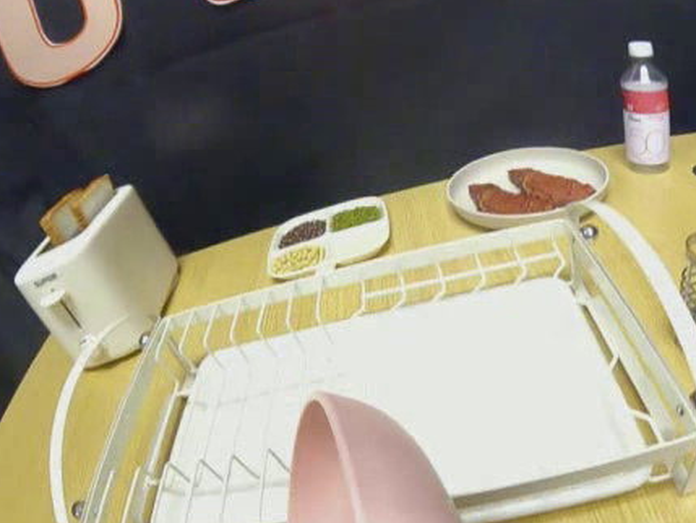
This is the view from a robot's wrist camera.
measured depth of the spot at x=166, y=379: 0.490 meters.
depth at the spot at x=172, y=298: 0.658 meters.
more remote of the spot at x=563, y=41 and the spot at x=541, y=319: The spot at x=563, y=41.
